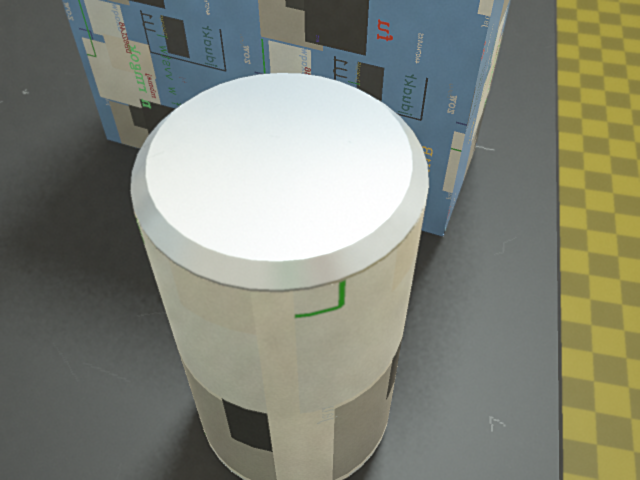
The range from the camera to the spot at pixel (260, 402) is 17 centimetres.
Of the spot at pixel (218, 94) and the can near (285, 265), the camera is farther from the spot at pixel (218, 94).
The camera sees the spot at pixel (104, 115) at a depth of 32 centimetres.
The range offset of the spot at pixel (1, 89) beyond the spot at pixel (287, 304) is 22 centimetres.
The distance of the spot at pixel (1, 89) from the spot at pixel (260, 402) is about 27 centimetres.
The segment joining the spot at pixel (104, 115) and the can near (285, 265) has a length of 22 centimetres.
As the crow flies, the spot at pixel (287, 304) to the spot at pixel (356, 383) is 5 centimetres.
